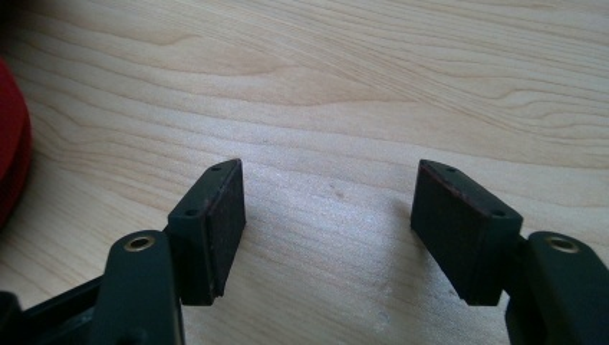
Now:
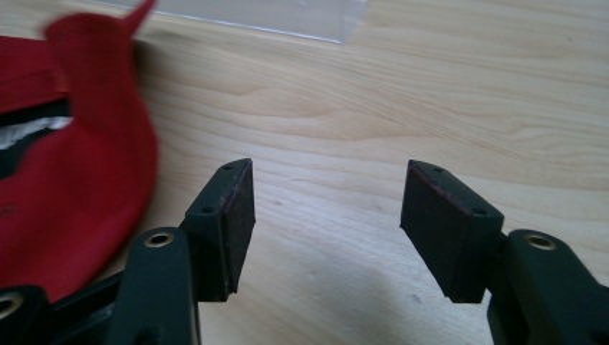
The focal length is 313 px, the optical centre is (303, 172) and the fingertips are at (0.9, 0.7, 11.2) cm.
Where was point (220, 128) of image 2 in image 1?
[133, 89]
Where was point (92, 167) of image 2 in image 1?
out of view
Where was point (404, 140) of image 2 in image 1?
[372, 105]
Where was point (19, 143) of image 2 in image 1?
out of view
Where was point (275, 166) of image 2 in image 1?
[205, 140]
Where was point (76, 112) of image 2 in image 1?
out of view
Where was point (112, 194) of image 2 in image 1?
out of view
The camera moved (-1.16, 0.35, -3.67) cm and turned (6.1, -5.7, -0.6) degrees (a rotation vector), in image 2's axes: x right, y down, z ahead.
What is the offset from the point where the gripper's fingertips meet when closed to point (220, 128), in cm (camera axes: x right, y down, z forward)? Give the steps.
Same point in image 1: (133, 89)
Lens distortion: small
Without the rotation = (133, 89) rotated by (-6.1, 5.7, 0.6) degrees = (175, 125)
Shift in x = 175 - 220 = -45 px
Pixels from centre = 175 - 303 = -128 px
Depth = (focal length × move right - pixels from centre × move ahead) / shift = (313 × (-1.16) - (-128) × (-3.67)) / (-45) = (-363.08 - 469.76) / (-45) = -832.84 / (-45) = 18.5 cm
Right of the camera = (x - centre x) × depth / focal length = (220 - 303) × 18.5 / 313 = -4.9 cm
Down from the camera = (y - centre y) × depth / focal length = (128 - 172) × 18.5 / 313 = -2.6 cm
From the fingertips = (right, down, depth) - fingertips = (-4.9, -2.6, 18.5) - (0.9, 0.7, 11.2) = (-5.8, -3.3, 7.3) cm
Would the fingertips close on that exact spot? no
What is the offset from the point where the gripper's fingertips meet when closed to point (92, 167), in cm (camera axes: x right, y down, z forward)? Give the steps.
Same point in image 1: out of view, so can't triangulate
Depth ≈ 16.1 cm
Right of the camera ≈ -11.0 cm
Down from the camera ≈ -0.2 cm
From the fingertips = (right, down, depth) - fingertips = (-11.0, -0.2, 16.1) - (0.9, 0.7, 11.2) = (-11.9, -0.9, 4.9) cm
Would the fingertips close on that exact spot? no
